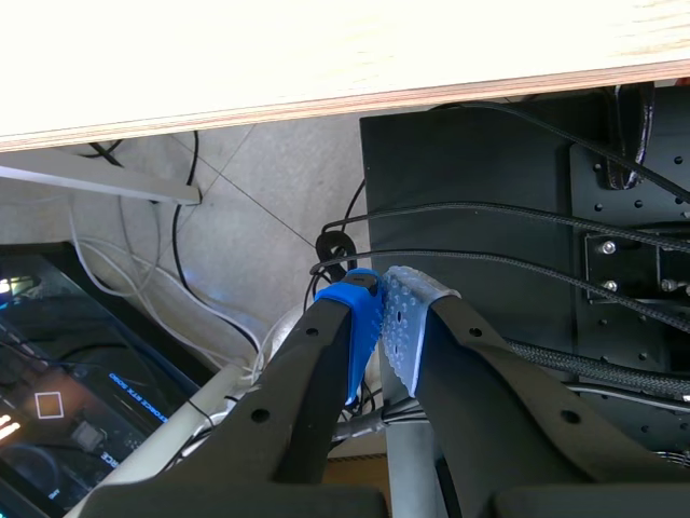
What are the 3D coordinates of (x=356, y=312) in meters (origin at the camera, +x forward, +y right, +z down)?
(0.104, 0.002, 0.011)

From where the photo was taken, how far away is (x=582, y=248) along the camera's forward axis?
0.329 meters

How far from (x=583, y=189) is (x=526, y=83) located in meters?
0.249

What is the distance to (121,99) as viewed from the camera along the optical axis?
11.6 centimetres

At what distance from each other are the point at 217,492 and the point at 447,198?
12.84 inches

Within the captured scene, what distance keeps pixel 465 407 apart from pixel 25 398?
30.67 inches

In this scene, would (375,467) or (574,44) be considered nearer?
(574,44)

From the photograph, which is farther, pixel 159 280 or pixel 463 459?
pixel 159 280

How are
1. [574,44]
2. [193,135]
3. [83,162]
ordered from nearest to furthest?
[574,44], [83,162], [193,135]

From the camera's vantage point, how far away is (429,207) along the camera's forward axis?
0.338 m

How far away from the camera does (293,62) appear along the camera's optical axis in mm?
113

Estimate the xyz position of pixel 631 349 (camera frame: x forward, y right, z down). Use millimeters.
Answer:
(336, 227, 65)

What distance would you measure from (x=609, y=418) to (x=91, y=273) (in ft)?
2.801

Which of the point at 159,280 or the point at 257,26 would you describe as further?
the point at 159,280

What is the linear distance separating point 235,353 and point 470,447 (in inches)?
33.18

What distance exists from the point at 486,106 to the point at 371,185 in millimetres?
107

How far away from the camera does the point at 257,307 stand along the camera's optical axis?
0.863m

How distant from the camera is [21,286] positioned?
763mm

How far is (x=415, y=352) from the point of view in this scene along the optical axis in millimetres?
107

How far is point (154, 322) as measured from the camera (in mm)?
846

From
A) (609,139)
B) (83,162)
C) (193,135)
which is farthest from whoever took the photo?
(193,135)

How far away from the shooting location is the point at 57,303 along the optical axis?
766 millimetres

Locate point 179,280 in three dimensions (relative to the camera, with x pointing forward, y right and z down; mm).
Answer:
(866, -344, 25)
